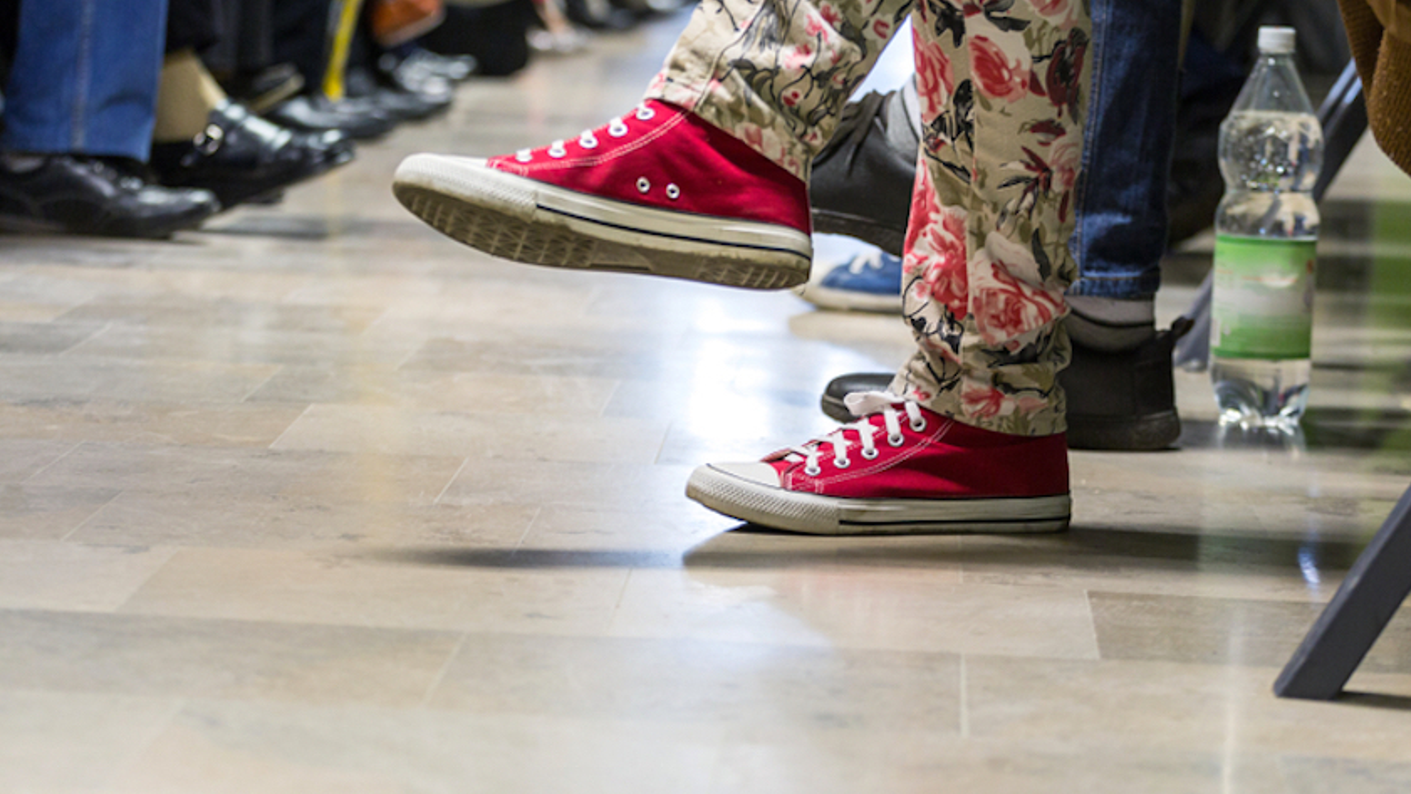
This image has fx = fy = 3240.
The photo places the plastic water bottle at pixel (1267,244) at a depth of 253 cm.
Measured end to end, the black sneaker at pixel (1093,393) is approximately 26 cm.
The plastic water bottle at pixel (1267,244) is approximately 8 cm in width.
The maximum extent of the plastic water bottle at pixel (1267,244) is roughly 32 cm.
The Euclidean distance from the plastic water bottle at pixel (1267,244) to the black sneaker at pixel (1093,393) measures 22 cm.
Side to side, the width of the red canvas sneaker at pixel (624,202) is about 10 cm.
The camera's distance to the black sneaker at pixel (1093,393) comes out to 241 cm.
